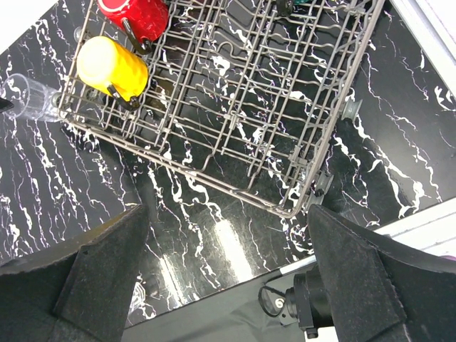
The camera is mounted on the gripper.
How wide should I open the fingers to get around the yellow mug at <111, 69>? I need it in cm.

8.1cm

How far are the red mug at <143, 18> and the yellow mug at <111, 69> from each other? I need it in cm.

10.6cm

